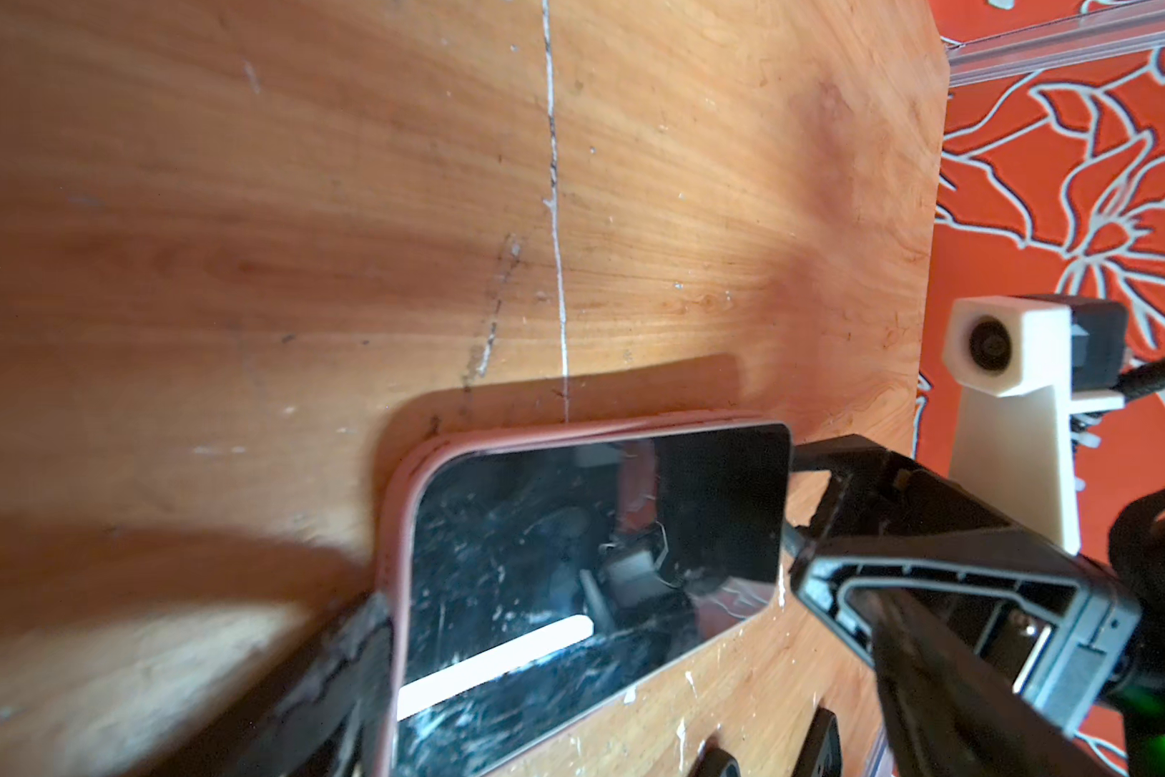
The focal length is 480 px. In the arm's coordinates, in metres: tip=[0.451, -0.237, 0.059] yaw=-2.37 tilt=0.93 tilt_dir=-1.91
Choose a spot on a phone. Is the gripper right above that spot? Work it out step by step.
Phone: at (593, 543)
Going straight down, the gripper lands at: (526, 566)
Offset right in the picture ~ 0.020 m
Offset up in the picture ~ -0.003 m
Picture right, in the arm's axes = (cos(yaw), sin(yaw)) = (cos(-2.37), sin(-2.37)) = (-0.717, -0.697)
Picture up, in the arm's axes = (-sin(yaw), cos(yaw)) = (0.697, -0.717)
Move = offset right * picture right + offset up * picture up = 0.020 * (-0.717, -0.697) + (-0.003) * (0.697, -0.717) = (-0.016, -0.012) m
Target = tip + move = (0.451, -0.237) + (-0.016, -0.012) = (0.435, -0.249) m
Distance to move = sqrt((-0.016)**2 + (-0.012)**2) = 0.02000 m
Lined up (within 0.02 m)? 0.02000 >= 0.02, so no
